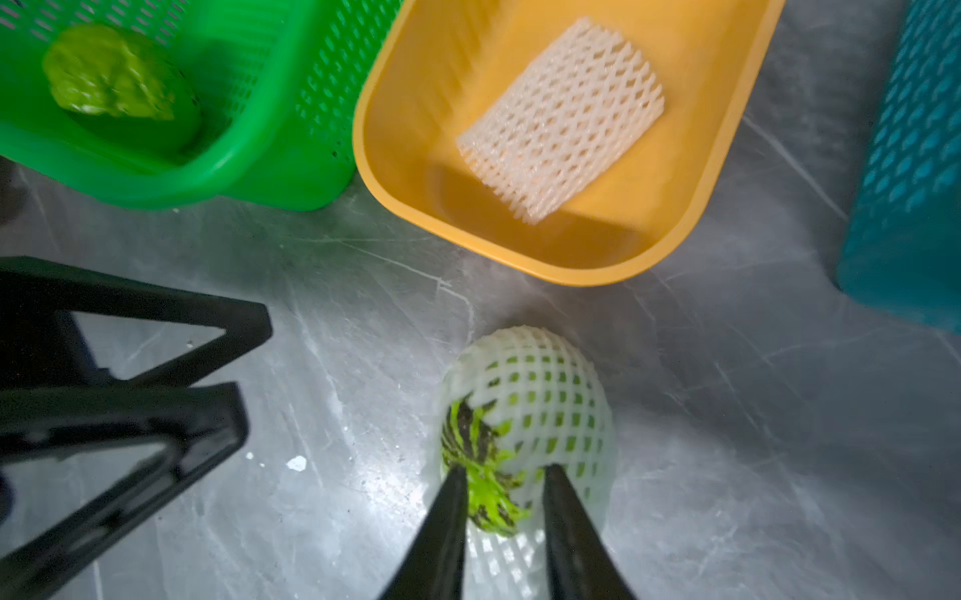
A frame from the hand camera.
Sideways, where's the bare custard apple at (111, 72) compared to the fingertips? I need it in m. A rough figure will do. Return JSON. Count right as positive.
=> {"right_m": -0.24}
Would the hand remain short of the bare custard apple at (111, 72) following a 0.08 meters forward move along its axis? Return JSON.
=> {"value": true}
